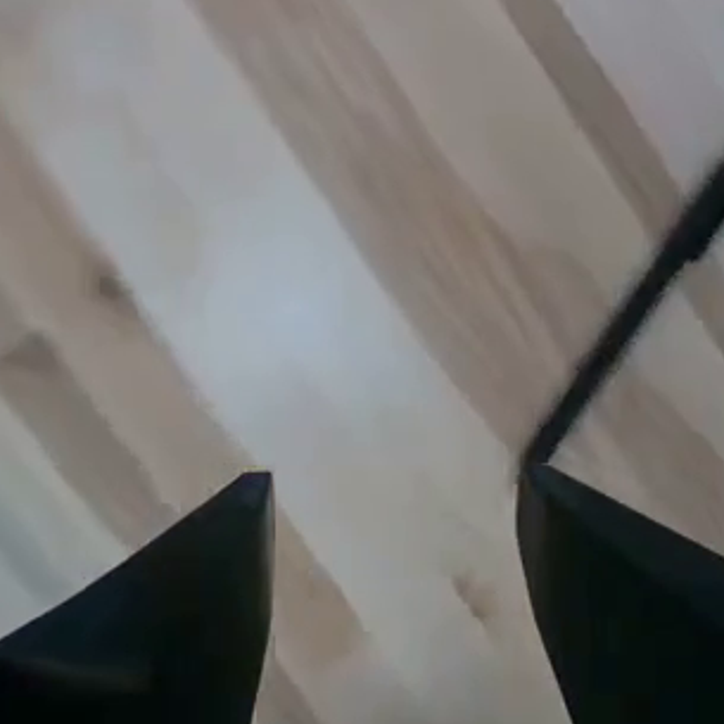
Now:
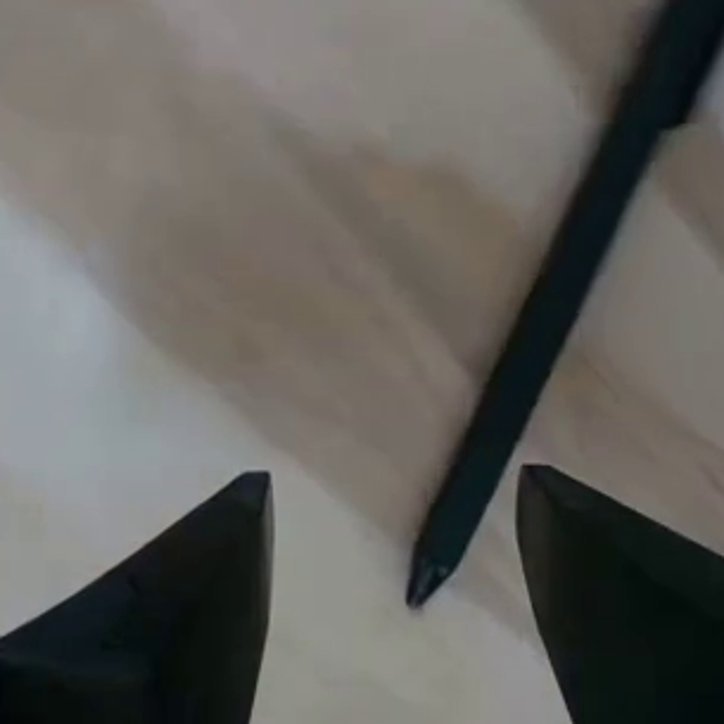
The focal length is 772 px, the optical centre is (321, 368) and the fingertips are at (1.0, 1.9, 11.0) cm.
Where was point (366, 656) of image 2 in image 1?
[485, 513]
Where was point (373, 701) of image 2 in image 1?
[484, 542]
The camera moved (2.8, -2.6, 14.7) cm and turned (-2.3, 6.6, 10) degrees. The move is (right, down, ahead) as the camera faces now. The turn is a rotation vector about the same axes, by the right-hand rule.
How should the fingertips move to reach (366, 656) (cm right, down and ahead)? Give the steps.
Same point in image 1: (485, 513)
Lens distortion: small
Without the rotation = (485, 513) rotated by (2.3, -6.6, -10) degrees = (413, 457)
Parallax in y = 457 − 656 = -199 px
Pixels from centre = 457 − 368 = 89 px
Depth = (focal length × move down − pixels from centre × move ahead) ÷ parallax = (772 × (-2.6) − 89 × 14.7) ÷ (-199) = (-2007.2 − 1308.3) ÷ (-199) = -3315.5 ÷ (-199) = 16.7 cm
Right of the camera = (x − centre x) × depth ÷ focal length = (366 − 321) × 16.7 ÷ 772 = 1.0 cm
Down from the camera = (y − centre y) × depth ÷ focal length = (656 − 368) × 16.7 ÷ 772 = 6.2 cm
From the fingertips = (right, down, depth) − fingertips = (1.0, 6.2, 16.7) − (1.0, 1.9, 11.0) = (0.0, 4.3, 5.7) cm
Would the fingertips close on that exact spot? no
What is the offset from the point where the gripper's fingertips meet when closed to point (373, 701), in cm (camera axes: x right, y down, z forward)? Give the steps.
Same point in image 1: (484, 542)
Lens distortion: small
Without the rotation = (484, 542) rotated by (2.3, -6.6, -10) degrees = (417, 484)
Parallax in y = 484 − 701 = -217 px
Pixels from centre = 484 − 368 = 116 px
Depth = (focal length × move down − pixels from centre × move ahead) ÷ parallax = (772 × (-2.6) − 116 × 14.7) ÷ (-217) = (-2007.2 − 1705.2) ÷ (-217) = -3712.4 ÷ (-217) = 17.1 cm
Right of the camera = (x − centre x) × depth ÷ focal length = (373 − 321) × 17.1 ÷ 772 = 1.2 cm
Down from the camera = (y − centre y) × depth ÷ focal length = (701 − 368) × 17.1 ÷ 772 = 7.4 cm
From the fingertips = (right, down, depth) − fingertips = (1.2, 7.4, 17.1) − (1.0, 1.9, 11.0) = (0.2, 5.5, 6.1) cm
Would the fingertips close on that exact spot? no
